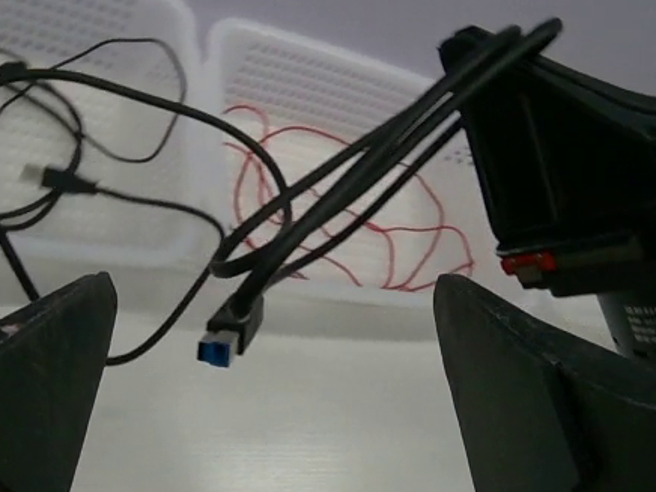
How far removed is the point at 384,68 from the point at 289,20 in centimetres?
11.9

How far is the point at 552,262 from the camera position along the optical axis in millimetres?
223

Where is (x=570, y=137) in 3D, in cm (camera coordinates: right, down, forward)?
(8.7, -3.9, 21.3)

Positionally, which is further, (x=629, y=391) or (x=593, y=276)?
(x=593, y=276)

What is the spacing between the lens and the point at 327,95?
0.617m

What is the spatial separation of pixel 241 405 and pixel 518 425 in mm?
419

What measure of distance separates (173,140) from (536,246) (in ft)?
1.040

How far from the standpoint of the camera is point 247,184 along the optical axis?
58.3cm

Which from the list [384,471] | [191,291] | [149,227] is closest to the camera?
[149,227]

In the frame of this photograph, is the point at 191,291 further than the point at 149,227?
Yes

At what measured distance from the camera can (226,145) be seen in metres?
0.576

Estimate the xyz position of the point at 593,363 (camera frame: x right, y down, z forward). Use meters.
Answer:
(0.039, 0.017, 0.090)

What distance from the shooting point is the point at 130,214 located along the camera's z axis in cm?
47.9

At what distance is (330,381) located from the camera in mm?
549

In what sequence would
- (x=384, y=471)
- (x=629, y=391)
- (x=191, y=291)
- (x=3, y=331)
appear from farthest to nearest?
(x=384, y=471) → (x=191, y=291) → (x=3, y=331) → (x=629, y=391)

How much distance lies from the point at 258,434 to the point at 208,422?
0.147ft

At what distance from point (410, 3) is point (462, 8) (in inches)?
2.14

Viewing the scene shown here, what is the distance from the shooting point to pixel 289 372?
530 mm

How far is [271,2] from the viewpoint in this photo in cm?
52.5

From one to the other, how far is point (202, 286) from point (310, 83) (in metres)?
0.239

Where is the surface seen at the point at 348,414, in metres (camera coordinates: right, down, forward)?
(0.018, 0.153, 0.545)

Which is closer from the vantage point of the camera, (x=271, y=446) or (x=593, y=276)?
(x=593, y=276)

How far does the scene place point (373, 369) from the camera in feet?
1.906
